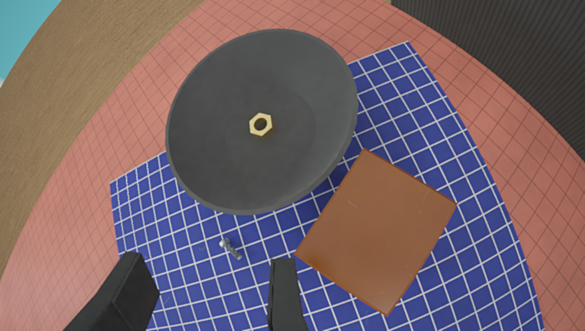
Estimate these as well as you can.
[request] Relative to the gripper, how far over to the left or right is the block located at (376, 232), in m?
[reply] 0.066 metres right
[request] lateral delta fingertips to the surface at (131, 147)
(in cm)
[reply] 12.6 centimetres left
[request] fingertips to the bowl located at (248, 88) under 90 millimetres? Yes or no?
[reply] no
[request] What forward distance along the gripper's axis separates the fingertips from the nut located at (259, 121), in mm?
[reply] approx. 131 millimetres
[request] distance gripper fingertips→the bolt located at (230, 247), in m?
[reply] approx. 0.092 metres
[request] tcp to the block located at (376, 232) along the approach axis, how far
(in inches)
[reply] approx. 0.8 inches
